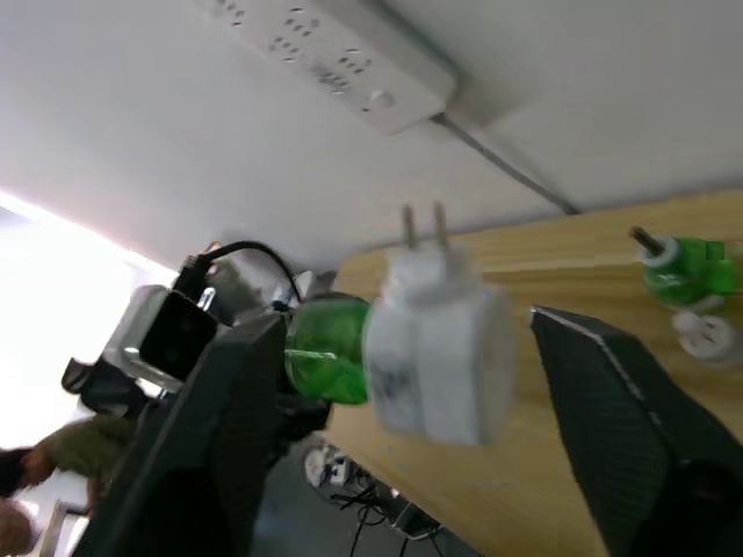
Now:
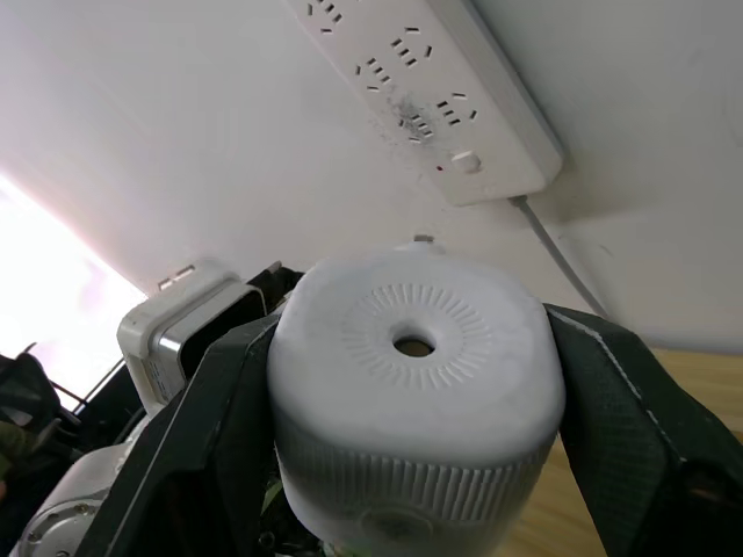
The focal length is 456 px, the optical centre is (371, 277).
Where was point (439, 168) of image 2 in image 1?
[364, 110]
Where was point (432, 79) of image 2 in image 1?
[328, 42]
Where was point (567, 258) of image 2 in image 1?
[499, 155]
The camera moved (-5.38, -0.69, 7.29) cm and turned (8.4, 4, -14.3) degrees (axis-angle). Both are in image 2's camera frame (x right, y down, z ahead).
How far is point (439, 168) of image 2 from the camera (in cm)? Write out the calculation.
Match in image 1: (364, 110)
Lens distortion: small
With the camera's turn undone = (364, 110) rotated by (-8.4, -4, 14.3) degrees = (365, 181)
Disparity in x = 365 − 439 = -74 px
Pixels from centre = 365 − 371 = -6 px
Depth = (focal length × move right − pixels from centre × move ahead) ÷ disparity = (456 × (-5.38) − (-6) × 7.29) ÷ (-74) = (-2453.28 − (-43.74)) ÷ (-74) = -2409.54 ÷ (-74) = 32.6 cm
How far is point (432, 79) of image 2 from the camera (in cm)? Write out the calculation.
Match in image 1: (328, 42)
Lens distortion: small
With the camera's turn undone = (328, 42) rotated by (-8.4, -4, 14.3) degrees = (348, 113)
Disparity in x = 348 − 432 = -84 px
Pixels from centre = 348 − 371 = -23 px
Depth = (focal length × move right − pixels from centre × move ahead) ÷ disparity = (456 × (-5.38) − (-23) × 7.29) ÷ (-84) = (-2453.28 − (-167.67)) ÷ (-84) = -2285.61 ÷ (-84) = 27.2 cm
